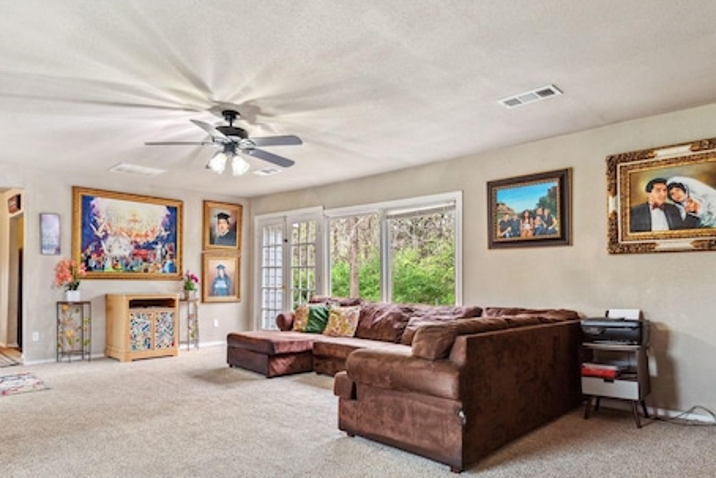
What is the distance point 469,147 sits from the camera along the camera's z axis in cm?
531

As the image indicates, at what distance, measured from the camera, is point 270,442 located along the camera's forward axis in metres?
3.11

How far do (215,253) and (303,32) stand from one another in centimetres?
575

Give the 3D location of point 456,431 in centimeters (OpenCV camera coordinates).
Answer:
(57, 112, 271)

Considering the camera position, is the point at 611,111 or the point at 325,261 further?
the point at 325,261

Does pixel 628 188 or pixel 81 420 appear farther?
pixel 628 188

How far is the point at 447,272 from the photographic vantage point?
21.9ft

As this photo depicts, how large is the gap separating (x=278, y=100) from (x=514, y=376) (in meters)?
2.74

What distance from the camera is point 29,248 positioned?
6038 mm

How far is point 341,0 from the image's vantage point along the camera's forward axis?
2.56m

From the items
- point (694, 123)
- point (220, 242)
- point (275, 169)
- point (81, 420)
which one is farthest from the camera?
point (220, 242)

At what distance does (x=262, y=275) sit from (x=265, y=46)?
18.6 feet

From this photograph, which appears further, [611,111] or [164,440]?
[611,111]

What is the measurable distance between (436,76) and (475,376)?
2.09 metres

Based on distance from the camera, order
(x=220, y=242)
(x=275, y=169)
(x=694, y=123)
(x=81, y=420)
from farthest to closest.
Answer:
(x=220, y=242)
(x=275, y=169)
(x=694, y=123)
(x=81, y=420)

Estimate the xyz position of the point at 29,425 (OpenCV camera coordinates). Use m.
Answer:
(-2.50, 1.41, 3.38)

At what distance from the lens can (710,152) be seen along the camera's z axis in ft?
13.3

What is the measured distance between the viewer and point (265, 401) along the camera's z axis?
4.20 m

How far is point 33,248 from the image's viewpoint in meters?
6.07

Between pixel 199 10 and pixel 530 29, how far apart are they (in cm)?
186

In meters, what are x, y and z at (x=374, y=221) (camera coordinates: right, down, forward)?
(0.22, -0.23, 6.74)

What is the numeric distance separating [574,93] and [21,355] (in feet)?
24.1

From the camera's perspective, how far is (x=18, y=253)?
7229 mm
